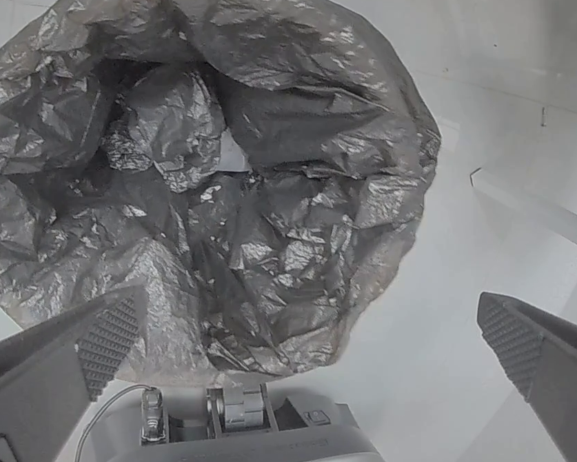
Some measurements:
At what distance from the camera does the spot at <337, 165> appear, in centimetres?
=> 19.8 cm
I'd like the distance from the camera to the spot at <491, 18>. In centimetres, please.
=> 40.0 cm
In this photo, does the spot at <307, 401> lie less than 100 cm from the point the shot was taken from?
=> Yes
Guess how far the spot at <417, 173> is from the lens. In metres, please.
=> 0.183 m
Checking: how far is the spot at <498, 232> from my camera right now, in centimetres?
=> 63.6 cm
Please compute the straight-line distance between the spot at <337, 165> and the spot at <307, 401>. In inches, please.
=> 21.5 in
